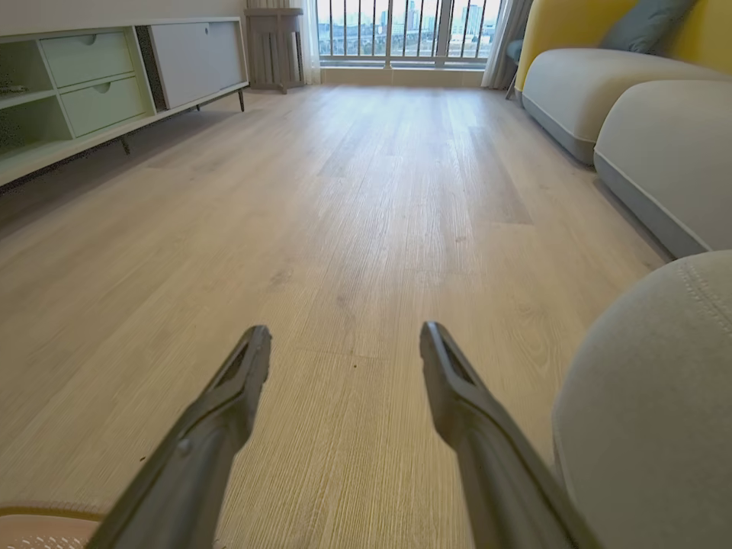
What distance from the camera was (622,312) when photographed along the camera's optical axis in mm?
364

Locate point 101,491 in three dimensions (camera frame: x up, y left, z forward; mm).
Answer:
(-290, 351, 472)

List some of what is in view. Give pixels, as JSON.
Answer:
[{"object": "low sideboard", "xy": [6, 115]}]

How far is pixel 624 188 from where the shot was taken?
1206 millimetres

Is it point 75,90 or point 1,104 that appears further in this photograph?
point 75,90

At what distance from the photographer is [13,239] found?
3.376 ft

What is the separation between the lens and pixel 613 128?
130.5cm

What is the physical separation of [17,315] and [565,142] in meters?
2.007

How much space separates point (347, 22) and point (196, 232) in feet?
11.434

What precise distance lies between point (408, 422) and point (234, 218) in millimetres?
848

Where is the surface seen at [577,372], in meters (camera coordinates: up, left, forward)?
(-0.104, -0.223, 0.413)

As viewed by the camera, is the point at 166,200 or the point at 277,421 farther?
the point at 166,200

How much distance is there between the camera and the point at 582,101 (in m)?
1.556

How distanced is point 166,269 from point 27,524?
67.4 centimetres

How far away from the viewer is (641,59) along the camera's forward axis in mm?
1677

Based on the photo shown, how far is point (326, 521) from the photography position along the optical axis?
1.511 ft

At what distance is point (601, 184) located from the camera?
1.439 metres

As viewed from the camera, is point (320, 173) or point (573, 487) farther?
point (320, 173)
